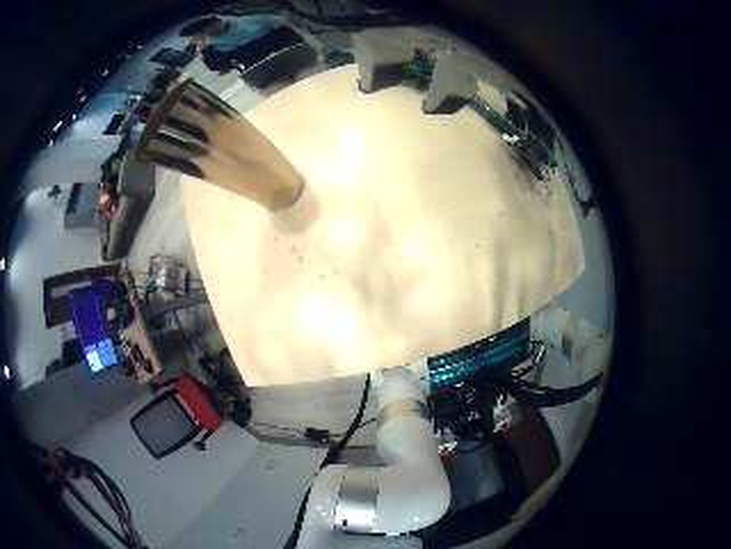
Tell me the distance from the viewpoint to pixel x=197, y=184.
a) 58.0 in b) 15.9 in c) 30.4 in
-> b)
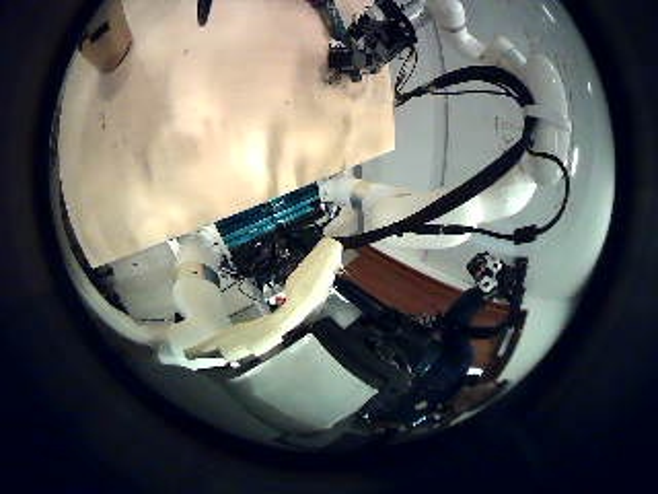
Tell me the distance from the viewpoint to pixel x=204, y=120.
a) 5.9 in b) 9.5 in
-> b)
